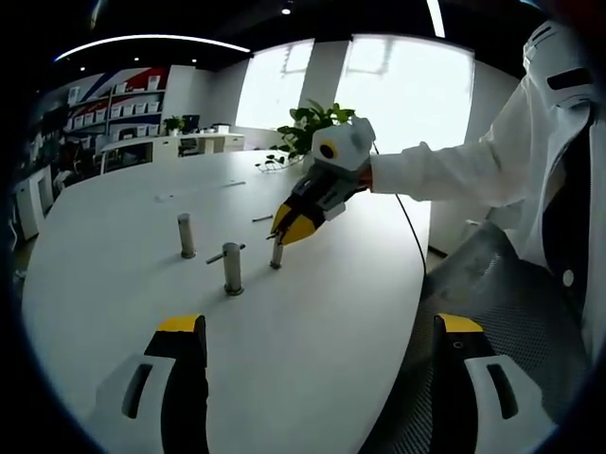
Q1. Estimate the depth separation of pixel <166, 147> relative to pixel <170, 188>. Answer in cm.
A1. 153.8 cm

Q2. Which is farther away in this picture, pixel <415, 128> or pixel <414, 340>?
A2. pixel <415, 128>

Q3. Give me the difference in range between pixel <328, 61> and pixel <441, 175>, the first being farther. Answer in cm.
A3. 190.0 cm

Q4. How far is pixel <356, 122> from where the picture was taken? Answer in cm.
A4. 23.3 cm

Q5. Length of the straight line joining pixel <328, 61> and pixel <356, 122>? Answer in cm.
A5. 305.1 cm

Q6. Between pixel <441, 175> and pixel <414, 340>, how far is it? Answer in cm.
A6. 24.9 cm

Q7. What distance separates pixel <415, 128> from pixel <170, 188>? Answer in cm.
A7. 246.2 cm

